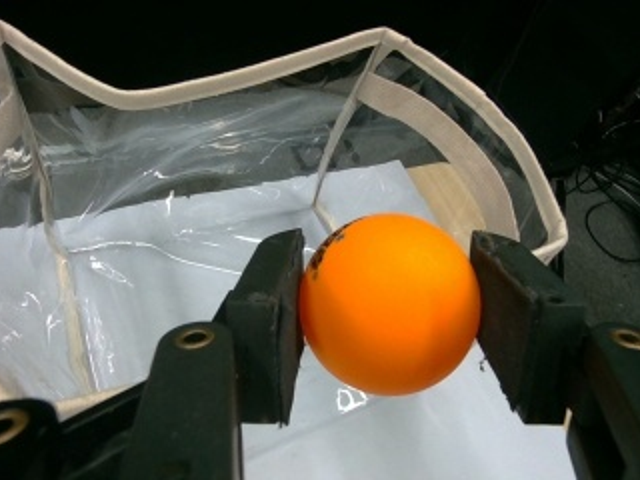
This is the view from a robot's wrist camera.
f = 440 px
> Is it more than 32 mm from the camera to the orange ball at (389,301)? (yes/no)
Yes.
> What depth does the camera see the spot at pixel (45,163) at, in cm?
29 cm from the camera.
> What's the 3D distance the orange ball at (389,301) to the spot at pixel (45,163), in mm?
Straight line: 283 mm.
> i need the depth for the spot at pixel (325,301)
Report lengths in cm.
About 9 cm from the camera.
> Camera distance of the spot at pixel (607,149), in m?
Somewhere near 1.55 m.
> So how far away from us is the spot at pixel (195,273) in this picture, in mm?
384 mm, roughly.
